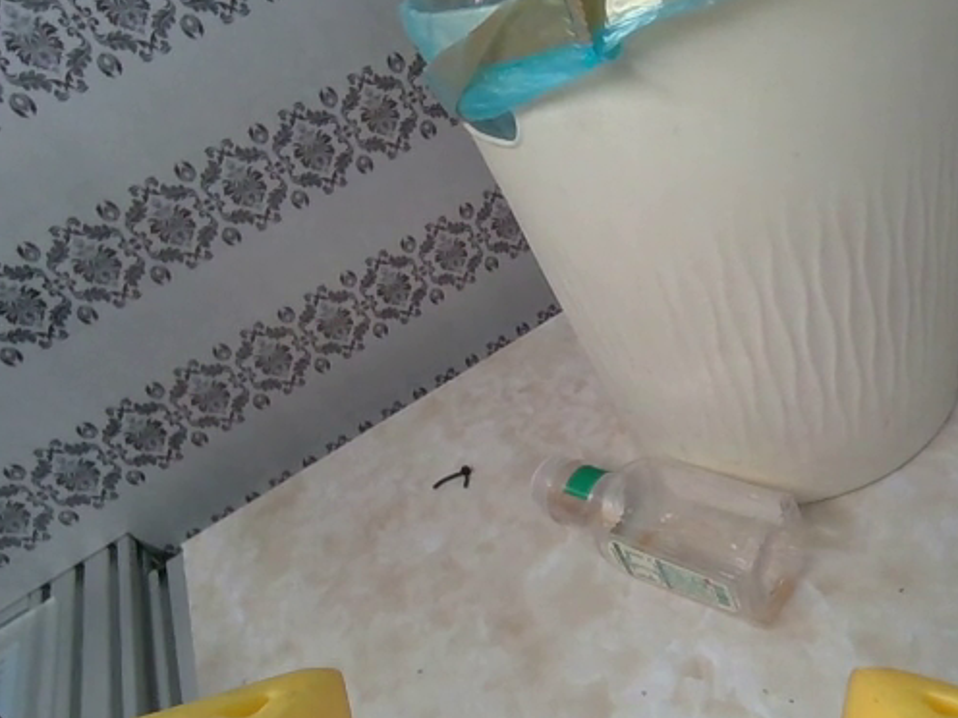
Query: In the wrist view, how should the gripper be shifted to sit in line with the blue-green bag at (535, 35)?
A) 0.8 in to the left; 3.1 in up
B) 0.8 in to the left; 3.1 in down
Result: A) 0.8 in to the left; 3.1 in up
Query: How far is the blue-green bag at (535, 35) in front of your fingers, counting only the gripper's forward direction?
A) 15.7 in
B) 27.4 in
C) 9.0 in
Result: C) 9.0 in
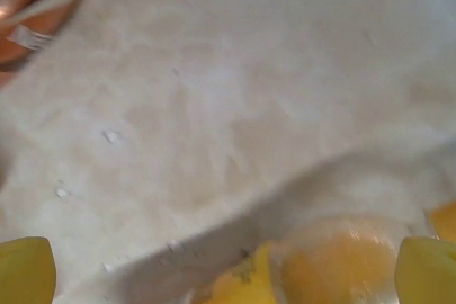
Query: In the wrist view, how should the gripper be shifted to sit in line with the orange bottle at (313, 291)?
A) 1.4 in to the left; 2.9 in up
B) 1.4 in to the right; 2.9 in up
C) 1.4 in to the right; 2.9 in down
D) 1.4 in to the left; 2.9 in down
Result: C) 1.4 in to the right; 2.9 in down
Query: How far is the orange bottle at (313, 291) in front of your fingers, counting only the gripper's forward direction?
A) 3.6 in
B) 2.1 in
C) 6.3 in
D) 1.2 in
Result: B) 2.1 in
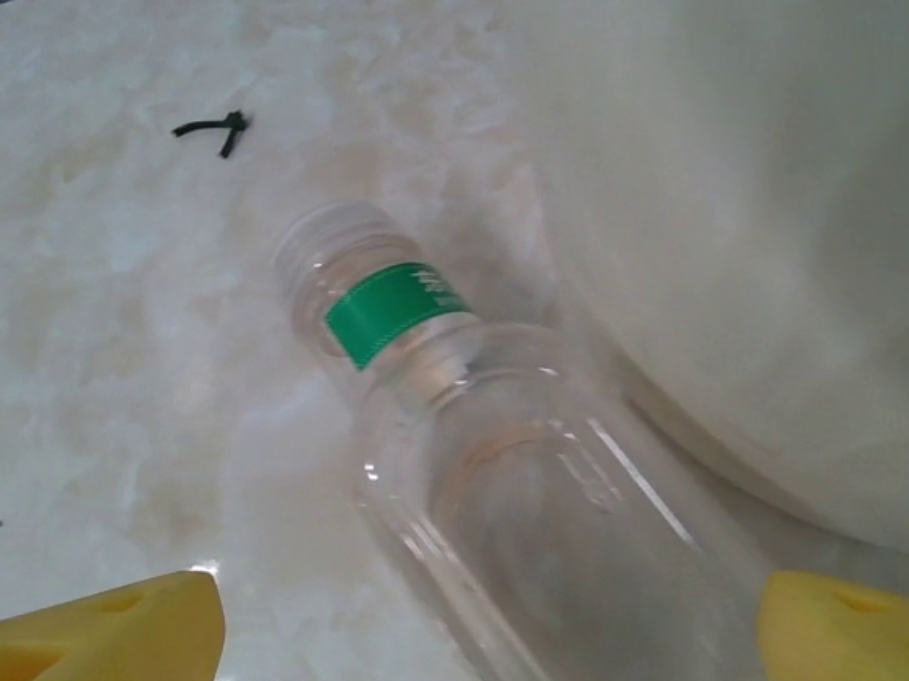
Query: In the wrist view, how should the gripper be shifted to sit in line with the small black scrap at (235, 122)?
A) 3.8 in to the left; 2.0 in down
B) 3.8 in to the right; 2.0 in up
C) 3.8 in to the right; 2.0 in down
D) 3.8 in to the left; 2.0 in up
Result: D) 3.8 in to the left; 2.0 in up
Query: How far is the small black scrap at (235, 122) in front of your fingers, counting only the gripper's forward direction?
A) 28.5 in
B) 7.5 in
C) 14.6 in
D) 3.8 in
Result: B) 7.5 in
